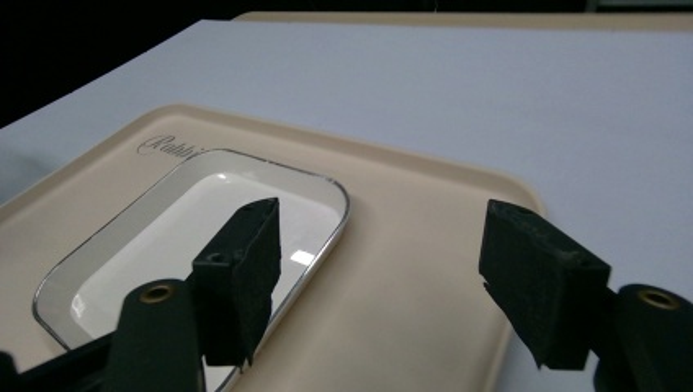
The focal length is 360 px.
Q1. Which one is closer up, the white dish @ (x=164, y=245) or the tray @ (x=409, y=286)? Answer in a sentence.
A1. The tray is closer.

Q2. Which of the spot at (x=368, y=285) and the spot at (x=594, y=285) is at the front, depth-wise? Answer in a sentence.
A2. I'd say the spot at (x=594, y=285).

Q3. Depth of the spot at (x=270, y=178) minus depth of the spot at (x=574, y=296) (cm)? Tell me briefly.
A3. 19.4 centimetres farther.

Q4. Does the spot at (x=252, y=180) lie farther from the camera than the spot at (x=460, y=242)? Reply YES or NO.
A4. YES

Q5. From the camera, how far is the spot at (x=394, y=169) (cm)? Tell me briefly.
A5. Roughly 24.4 centimetres.

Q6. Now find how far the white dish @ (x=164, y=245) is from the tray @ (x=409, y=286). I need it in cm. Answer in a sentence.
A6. My estimate is 16.6 centimetres.

